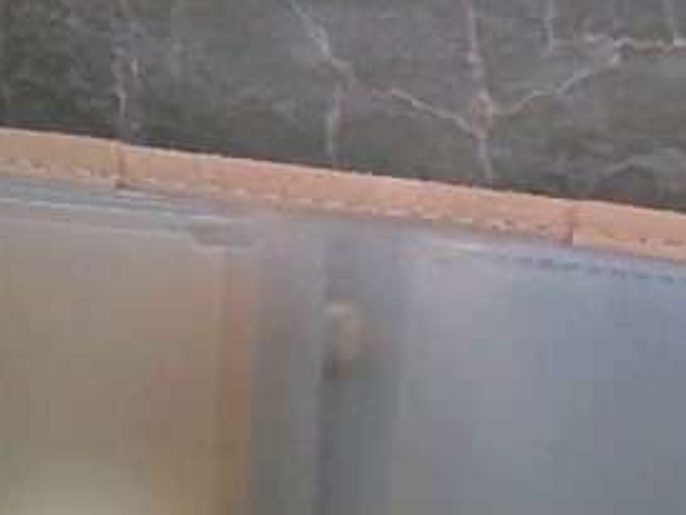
How far do you reckon the surface at column 511, row 388 is from the surface at column 358, row 302?

Just about 16 mm.

The surface at column 523, row 476 — depth?

Estimated at 86 mm.

Checking: how far is the surface at column 255, row 66 from my camera right now?

About 99 mm from the camera.

What's the distance to the surface at column 358, row 302 from the camera position?

I'd say 89 mm.

How far away from the viewer does the surface at column 172, row 460 sit?

Maybe 91 mm.

Looking at this photo, what's the depth of the surface at column 420, row 395?

About 88 mm from the camera.

What's the camera depth reading for the surface at column 149, row 418?

92 mm, roughly.

what depth is the surface at column 511, row 388 at

About 86 mm.

